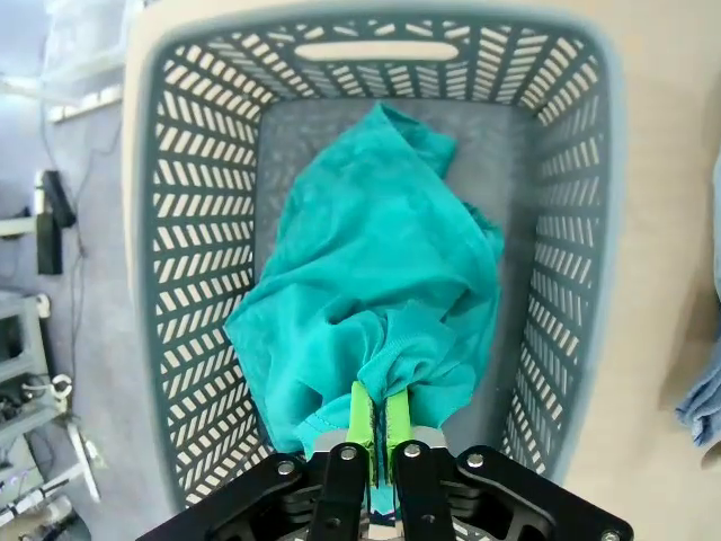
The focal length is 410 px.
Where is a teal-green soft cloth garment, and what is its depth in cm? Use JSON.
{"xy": [376, 292], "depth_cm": 21.0}
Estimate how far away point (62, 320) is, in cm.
150.6
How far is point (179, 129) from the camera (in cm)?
20.1
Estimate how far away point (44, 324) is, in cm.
154.8
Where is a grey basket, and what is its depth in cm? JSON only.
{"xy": [221, 73], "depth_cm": 21.2}
